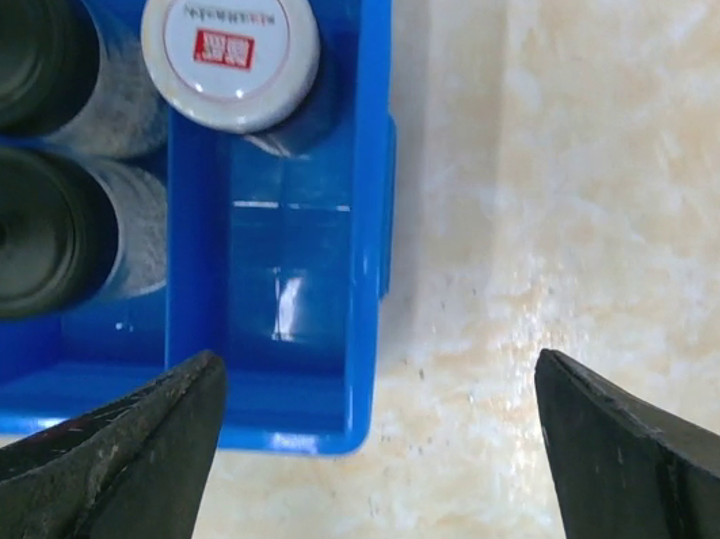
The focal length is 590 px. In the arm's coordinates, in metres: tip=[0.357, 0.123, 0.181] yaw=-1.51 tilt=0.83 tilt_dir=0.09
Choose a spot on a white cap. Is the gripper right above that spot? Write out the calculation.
White cap: at (229, 37)
Where the gripper would land: (396, 307)
Error right in the image ≈ -0.056 m
Error up in the image ≈ 0.103 m
Image right, in the arm's axes = (cos(yaw), sin(yaw)) = (cos(-1.51), sin(-1.51)) = (0.061, -0.998)
Image up, in the arm's axes = (-sin(yaw), cos(yaw)) = (0.998, 0.061)
Move = error right · image right + error up · image up = -0.056 · (0.061, -0.998) + 0.103 · (0.998, 0.061) = (0.099, 0.062) m
Target = tip + move = (0.357, 0.123) + (0.099, 0.062) = (0.456, 0.185) m
Distance to move = √(0.099² + 0.062²) = 0.117 m
Lined up (within 0.02 m)? 0.117 ≥ 0.02, so no
